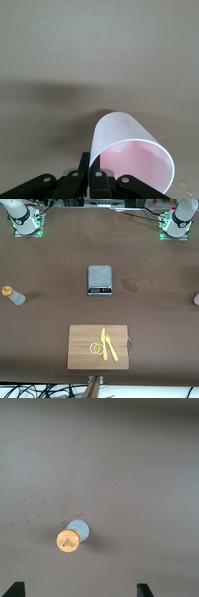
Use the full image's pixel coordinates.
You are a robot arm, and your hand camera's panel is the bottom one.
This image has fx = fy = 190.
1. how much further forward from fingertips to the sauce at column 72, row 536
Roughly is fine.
~0.28 m.
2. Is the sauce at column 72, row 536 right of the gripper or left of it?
Left.
